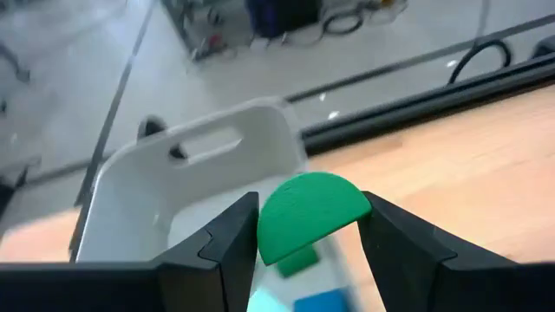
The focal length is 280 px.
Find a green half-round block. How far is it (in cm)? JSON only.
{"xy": [316, 203], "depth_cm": 8.8}
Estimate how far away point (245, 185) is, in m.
0.254
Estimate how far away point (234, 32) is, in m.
2.398
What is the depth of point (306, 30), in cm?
214.0
